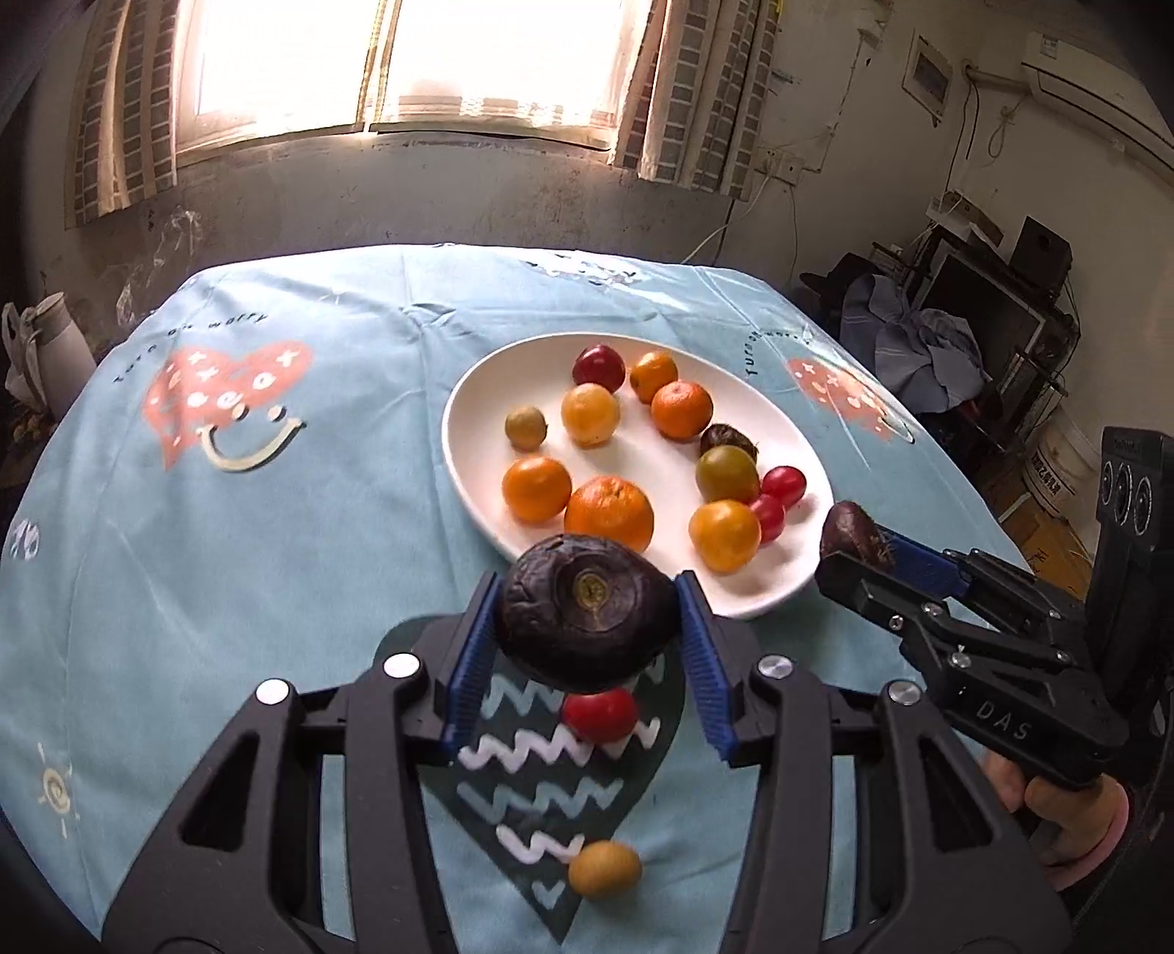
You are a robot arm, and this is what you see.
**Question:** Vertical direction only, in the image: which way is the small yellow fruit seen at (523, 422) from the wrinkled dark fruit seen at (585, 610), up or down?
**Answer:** up

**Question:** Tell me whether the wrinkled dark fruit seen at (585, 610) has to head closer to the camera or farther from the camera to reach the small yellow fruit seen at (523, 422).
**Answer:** farther

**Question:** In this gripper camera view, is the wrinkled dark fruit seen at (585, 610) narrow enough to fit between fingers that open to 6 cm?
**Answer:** Yep.

